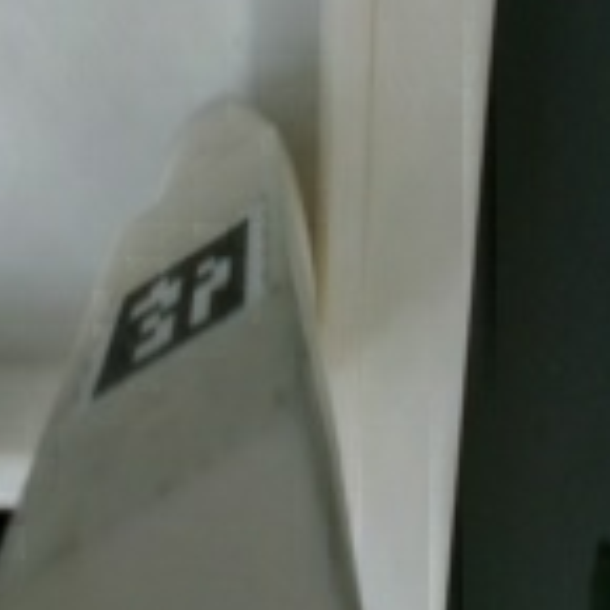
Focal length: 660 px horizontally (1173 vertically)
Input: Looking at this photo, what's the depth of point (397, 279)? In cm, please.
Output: 12.6 centimeters.
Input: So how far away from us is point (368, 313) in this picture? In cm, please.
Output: 12.7 centimeters.
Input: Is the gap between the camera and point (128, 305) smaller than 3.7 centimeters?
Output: Nope.
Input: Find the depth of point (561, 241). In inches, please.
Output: 6.2 inches.
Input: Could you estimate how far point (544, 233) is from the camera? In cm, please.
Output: 15.8 centimeters.
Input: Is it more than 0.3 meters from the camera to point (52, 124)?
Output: Nope.
